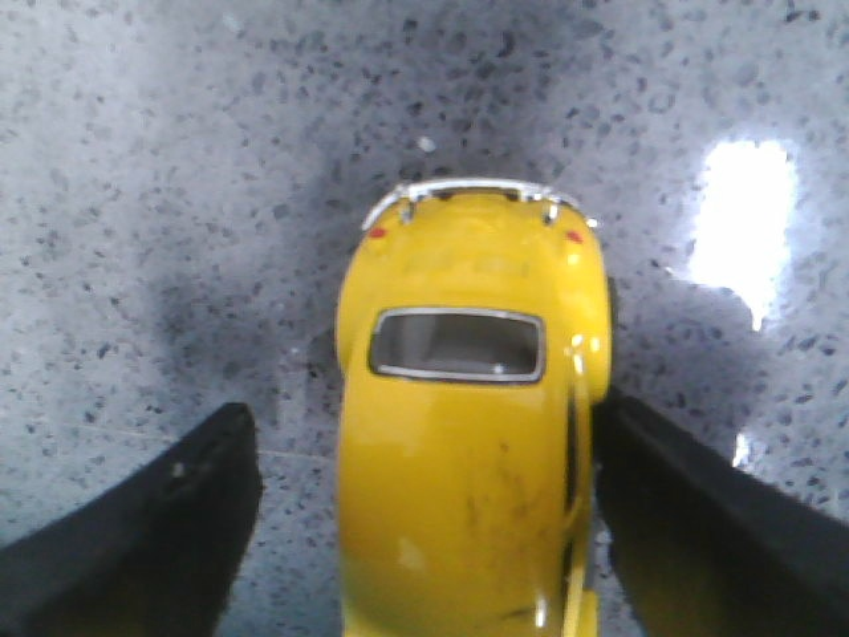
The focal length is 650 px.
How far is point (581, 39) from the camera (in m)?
0.107
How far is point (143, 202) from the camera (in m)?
0.131
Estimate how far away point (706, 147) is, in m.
0.107
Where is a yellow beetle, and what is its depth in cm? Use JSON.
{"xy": [472, 321], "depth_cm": 8.8}
